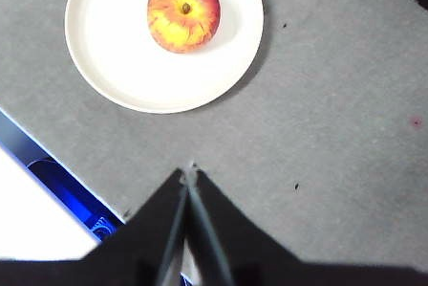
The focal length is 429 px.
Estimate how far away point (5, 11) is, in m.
0.468
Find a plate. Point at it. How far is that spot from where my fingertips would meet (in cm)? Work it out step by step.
Where the fingertips would meet: pixel (192, 177), depth ≈ 13.4 cm
Plate: pixel (118, 58), depth ≈ 44.6 cm
Forward = object depth - fingertip depth = 44.6 - 13.4 = 31.2 cm
Right of the fingertips ≈ -7.6 cm
Down from the fingertips ≈ -6.3 cm
Total distance = √(forward² + right² + down²) = √(31.2² + (-7.6)² + (-6.3)²) = 32.7 cm
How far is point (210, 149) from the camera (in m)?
0.423
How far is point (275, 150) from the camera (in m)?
0.419
